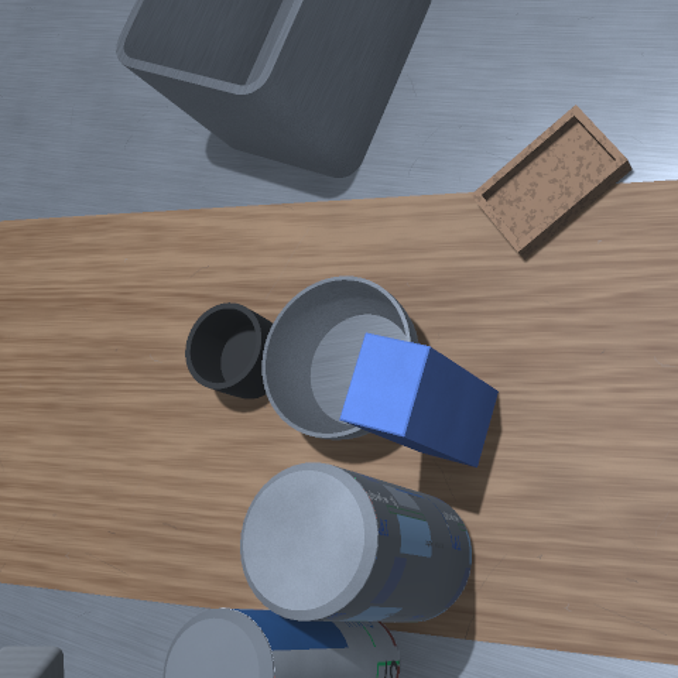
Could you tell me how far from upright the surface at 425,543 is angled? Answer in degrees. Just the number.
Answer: 0
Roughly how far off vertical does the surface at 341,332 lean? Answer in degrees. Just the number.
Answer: 89
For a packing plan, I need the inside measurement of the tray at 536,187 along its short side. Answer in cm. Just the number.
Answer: 3.7
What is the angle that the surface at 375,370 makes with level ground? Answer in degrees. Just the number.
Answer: 0
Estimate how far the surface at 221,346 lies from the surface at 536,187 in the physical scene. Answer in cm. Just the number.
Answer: 21.0
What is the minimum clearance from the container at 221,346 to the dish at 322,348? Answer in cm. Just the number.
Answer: 0.4
